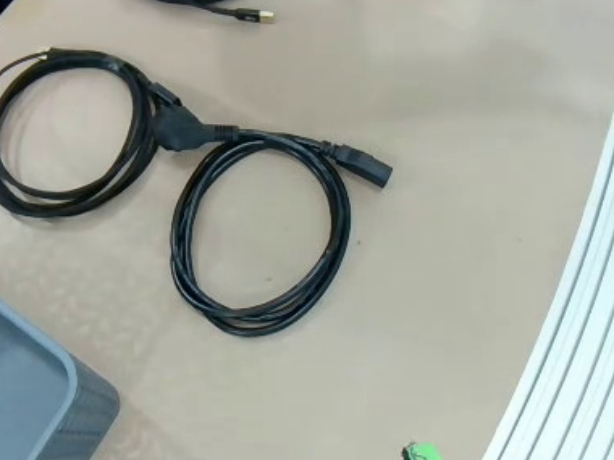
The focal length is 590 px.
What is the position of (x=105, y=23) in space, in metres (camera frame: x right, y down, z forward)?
(-0.191, -0.207, 0.526)

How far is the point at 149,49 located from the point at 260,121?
13.3 cm

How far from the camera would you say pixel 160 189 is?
466 mm

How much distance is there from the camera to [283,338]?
427mm

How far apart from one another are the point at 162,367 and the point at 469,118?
1.093 ft

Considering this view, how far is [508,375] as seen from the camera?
42.4 cm

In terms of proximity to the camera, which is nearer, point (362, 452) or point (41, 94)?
point (362, 452)

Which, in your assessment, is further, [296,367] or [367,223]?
[367,223]

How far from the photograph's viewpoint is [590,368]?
0.577 meters

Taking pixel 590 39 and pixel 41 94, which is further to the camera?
pixel 590 39

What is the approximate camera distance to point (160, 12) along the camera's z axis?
531 mm

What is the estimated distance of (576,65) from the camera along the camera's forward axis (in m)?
0.531

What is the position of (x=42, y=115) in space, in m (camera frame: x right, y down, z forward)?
(-0.237, -0.110, 0.488)

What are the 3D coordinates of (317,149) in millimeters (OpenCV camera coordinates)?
(9, -65, 467)

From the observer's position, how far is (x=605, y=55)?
539 mm

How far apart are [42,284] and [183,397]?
0.149m

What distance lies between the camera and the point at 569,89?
1.704 ft

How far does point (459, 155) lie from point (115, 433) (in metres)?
0.358

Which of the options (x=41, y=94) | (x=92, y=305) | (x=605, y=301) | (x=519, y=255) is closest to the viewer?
(x=92, y=305)

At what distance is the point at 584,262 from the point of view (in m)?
0.617

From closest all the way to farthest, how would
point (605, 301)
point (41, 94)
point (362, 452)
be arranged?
1. point (362, 452)
2. point (41, 94)
3. point (605, 301)

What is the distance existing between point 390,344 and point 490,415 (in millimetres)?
96

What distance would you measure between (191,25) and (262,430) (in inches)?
14.57
